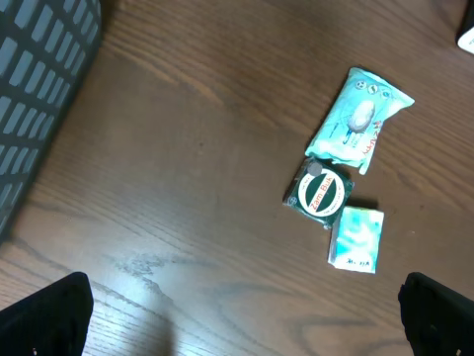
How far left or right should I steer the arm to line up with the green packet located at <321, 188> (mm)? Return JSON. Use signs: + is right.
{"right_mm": 91}
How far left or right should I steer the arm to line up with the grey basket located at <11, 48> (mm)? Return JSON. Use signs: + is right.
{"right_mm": -156}
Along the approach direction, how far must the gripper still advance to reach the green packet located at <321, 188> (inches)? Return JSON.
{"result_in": 10.4}
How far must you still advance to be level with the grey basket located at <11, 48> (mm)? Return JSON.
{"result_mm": 158}
